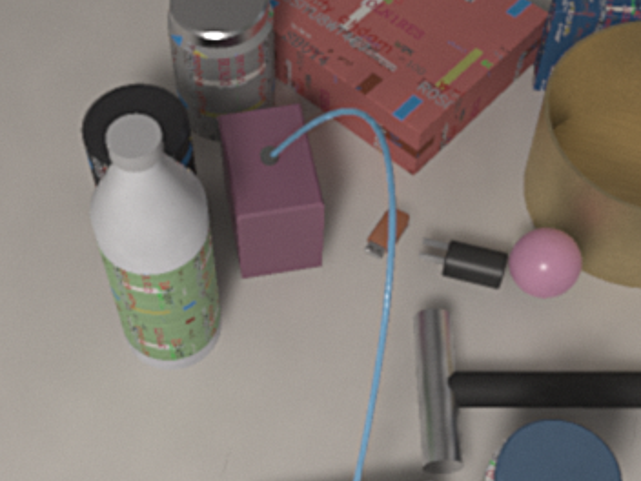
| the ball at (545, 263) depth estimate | 76.7 centimeters |
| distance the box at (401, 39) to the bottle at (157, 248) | 31.6 centimeters |
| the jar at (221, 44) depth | 77.6 centimeters |
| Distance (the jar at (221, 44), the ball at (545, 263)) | 27.0 centimeters |
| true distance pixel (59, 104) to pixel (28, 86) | 3.4 centimeters |
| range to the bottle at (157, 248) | 63.5 centimeters |
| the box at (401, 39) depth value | 86.0 centimeters |
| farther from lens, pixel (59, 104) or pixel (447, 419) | pixel (59, 104) |
